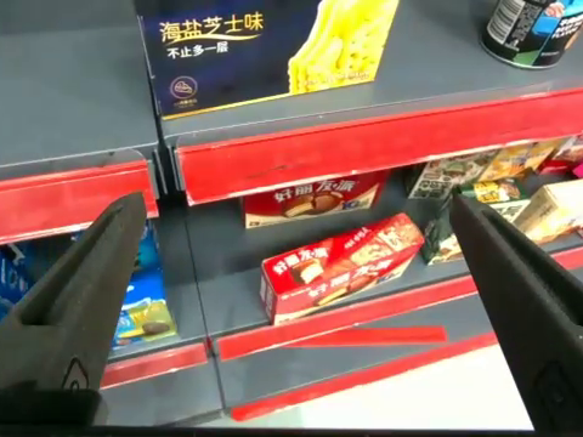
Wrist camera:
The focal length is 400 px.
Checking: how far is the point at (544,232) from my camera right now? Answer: about 67.8 cm
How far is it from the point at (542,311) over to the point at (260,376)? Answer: about 83.6 cm
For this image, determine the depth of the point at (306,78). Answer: about 28.8 cm
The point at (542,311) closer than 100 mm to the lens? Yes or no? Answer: yes
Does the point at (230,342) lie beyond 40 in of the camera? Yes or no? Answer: no
